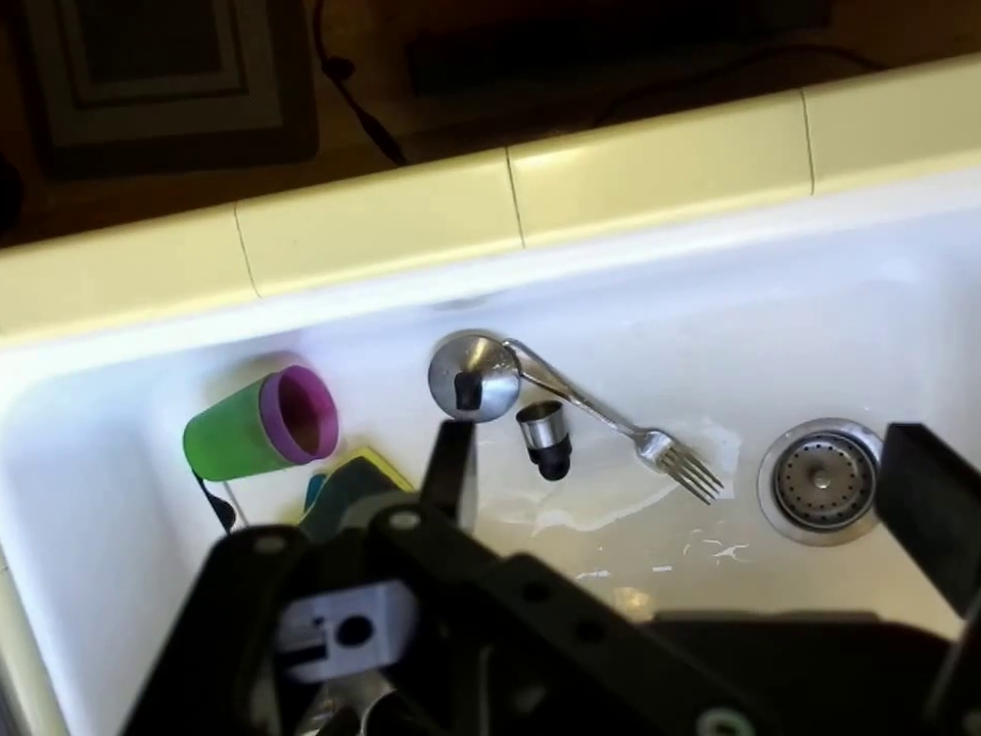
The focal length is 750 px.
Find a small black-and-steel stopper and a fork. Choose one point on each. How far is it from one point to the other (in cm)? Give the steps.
Small black-and-steel stopper: pixel (544, 441), depth ≈ 59.2 cm
Fork: pixel (675, 466), depth ≈ 61.4 cm
Gap in the image plane ≈ 11.1 cm
Depth gap = 61.4 - 59.2 = 2.2 cm
Straight-line distance = √(gap in the image plane² + depth gap²) = √(11.1² + 2.2²) = 11.3 cm
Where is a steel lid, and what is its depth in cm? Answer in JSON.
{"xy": [474, 375], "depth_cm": 59.7}
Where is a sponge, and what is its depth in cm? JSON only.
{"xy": [355, 496], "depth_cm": 62.2}
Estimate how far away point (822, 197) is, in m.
0.391
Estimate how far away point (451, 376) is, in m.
0.600
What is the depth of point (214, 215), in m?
0.409
